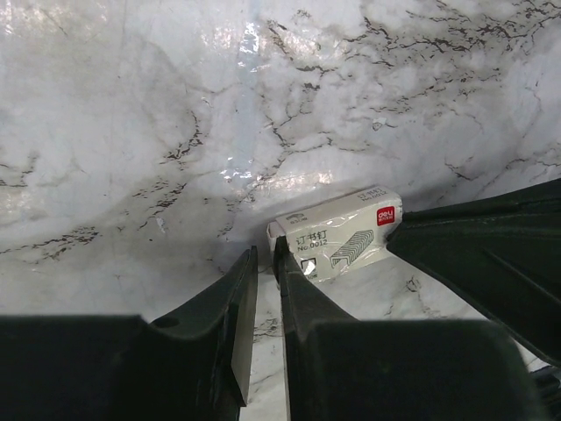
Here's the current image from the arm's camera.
1. Where in the image can you see the little box? Write "n/a" for anything that's not in the picture.
(337, 237)
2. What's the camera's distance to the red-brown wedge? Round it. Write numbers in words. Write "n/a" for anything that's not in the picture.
n/a
3. distance camera the spot at pixel (468, 256)
Round it. Write numbers in words.
Fourteen centimetres.
4. What's the depth of the spot at pixel (324, 290) in this frame? Round it. Write numbers in words.
Eighteen centimetres.
